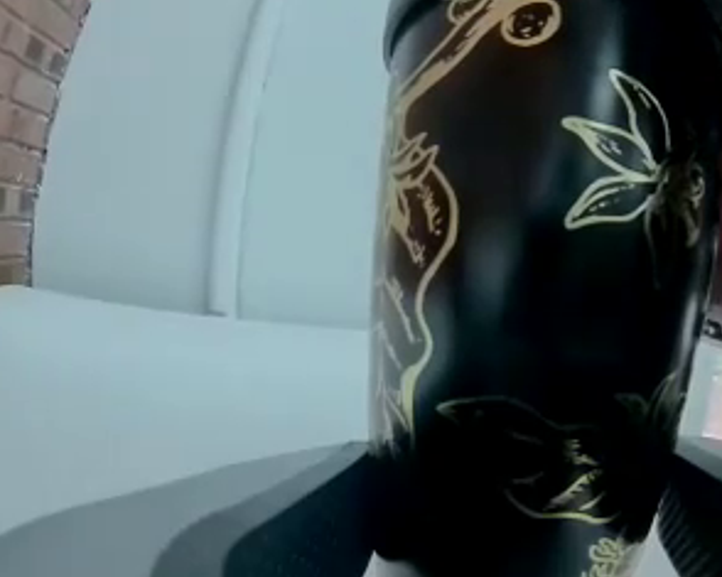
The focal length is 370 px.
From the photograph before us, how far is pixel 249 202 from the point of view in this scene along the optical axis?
1.984 ft

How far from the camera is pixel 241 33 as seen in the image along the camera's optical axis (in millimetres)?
575

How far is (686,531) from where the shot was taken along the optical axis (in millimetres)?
65

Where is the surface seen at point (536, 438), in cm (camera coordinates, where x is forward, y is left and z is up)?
(6.8, -3.4, -3.2)

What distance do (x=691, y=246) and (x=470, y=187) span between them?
0.166 ft

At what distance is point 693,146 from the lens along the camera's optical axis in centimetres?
5.3

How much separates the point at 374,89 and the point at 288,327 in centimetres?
39.2

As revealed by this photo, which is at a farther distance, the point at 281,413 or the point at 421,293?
the point at 281,413

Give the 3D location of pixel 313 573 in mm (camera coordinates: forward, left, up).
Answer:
(86, 17, -70)

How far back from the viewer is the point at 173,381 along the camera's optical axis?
56.0cm

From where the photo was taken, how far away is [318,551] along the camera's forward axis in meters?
0.09

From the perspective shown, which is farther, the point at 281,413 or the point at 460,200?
the point at 281,413

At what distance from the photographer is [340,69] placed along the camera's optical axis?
0.57 m

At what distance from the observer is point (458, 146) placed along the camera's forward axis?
0.07 metres

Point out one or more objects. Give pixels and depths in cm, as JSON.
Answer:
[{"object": "black bottle", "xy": [526, 305], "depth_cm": 6.5}]

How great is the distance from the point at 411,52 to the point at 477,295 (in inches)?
2.37

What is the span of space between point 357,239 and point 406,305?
52.3cm

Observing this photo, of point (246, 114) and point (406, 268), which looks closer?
point (406, 268)
